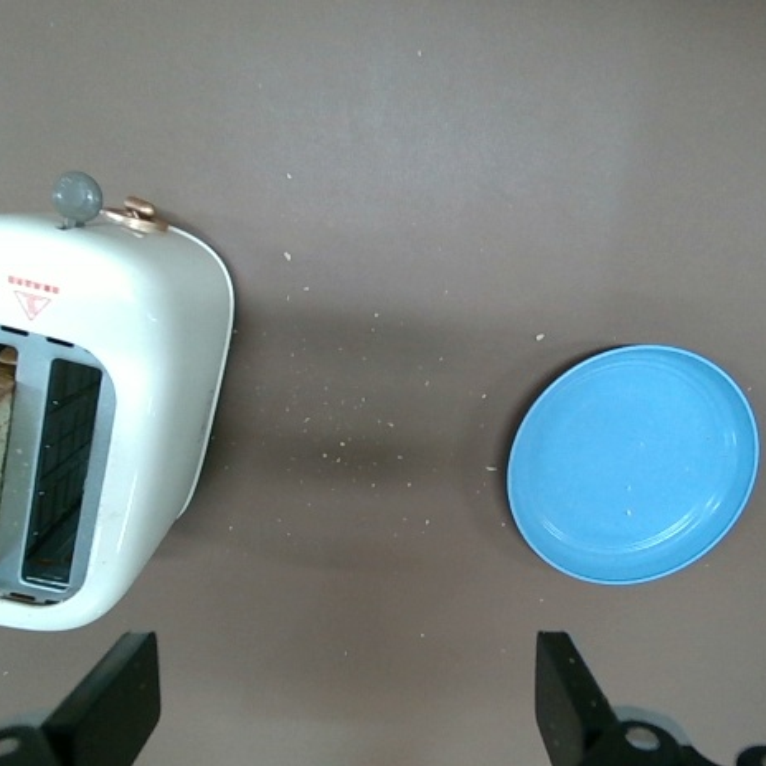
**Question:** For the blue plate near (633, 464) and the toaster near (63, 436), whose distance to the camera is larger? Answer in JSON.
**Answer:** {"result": "blue plate"}

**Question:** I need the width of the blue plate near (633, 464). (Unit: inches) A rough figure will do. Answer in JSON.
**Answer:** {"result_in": 8}

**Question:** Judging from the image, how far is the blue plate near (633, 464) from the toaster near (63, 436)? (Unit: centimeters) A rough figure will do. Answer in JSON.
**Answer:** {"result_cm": 41}

